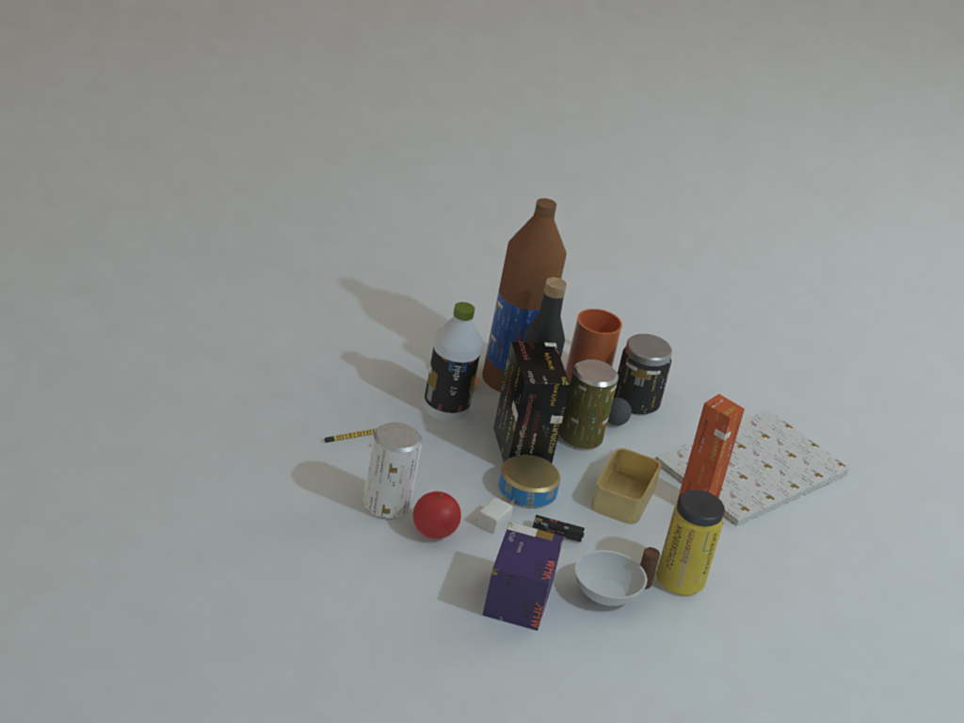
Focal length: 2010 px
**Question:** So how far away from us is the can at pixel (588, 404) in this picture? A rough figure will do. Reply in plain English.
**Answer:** Roughly 10 ft from the viewpoint.

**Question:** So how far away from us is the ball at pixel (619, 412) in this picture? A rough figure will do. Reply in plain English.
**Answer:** Roughly 10 ft from the viewpoint.

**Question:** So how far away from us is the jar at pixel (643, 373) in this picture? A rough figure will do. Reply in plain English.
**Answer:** Roughly 10 ft from the viewpoint.

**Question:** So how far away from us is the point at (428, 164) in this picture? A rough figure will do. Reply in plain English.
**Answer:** Roughly 12 ft from the viewpoint.

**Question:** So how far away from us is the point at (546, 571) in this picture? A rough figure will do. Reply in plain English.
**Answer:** Roughly 8 ft from the viewpoint.

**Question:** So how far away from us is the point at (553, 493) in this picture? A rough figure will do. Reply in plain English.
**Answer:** Roughly 9 ft from the viewpoint.

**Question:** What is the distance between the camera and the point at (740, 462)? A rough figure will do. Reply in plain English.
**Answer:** Estimated at 10 ft.

